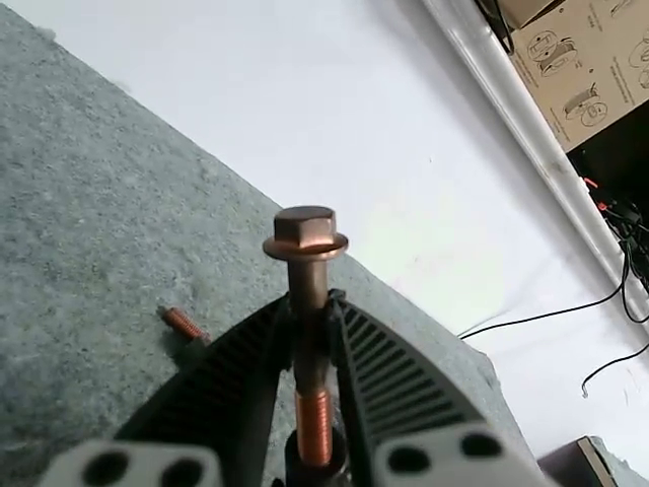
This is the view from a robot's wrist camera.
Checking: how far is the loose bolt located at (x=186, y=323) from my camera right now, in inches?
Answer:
The loose bolt located at (x=186, y=323) sits about 10.7 in away.
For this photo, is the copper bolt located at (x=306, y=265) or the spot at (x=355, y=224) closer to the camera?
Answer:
The closer one is the copper bolt located at (x=306, y=265).
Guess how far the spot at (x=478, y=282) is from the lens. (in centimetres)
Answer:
I'd say 66.7 cm.
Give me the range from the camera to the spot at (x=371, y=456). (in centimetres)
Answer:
7.5 cm or so.
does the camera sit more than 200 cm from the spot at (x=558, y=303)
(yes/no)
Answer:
no
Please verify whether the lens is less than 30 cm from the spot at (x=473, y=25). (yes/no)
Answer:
no
